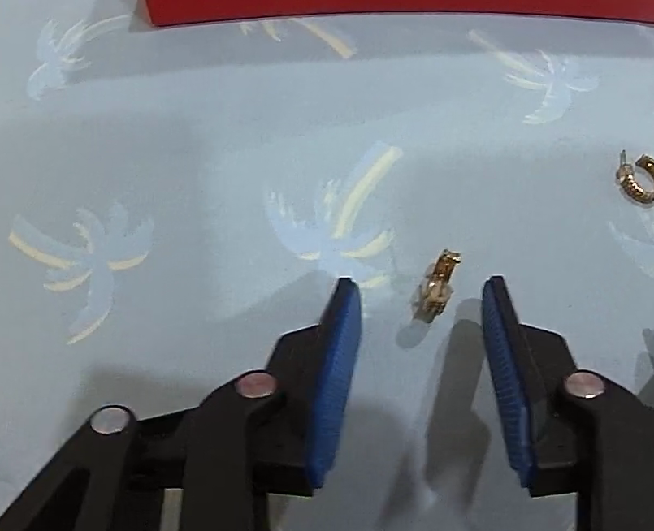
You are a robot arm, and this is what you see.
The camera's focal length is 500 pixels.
(1) Judging by depth only, is the small gold earring at (436, 295) nearer to the viewer than the spot at (618, 143)? (Y/N)
Solution: Y
(2) What's the camera's distance to the spot at (469, 23)?
Solution: approximately 0.170 m
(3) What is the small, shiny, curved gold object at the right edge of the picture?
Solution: It looks like a gold hoop earring.
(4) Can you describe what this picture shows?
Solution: A black gripper with blue pads is open over a pale blue surface with a palm-like leaf pattern, with small gold earrings lying on it and the edge of a red object at the top.
(5) distance from camera to the point at (175, 121)?
Solution: approximately 0.154 m
(6) Give an estimate of the distance between the small gold earring at (436, 295) and the spot at (618, 143).
Solution: approximately 0.093 m
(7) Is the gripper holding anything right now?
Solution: No, its jaws are open and nothing is held between them.
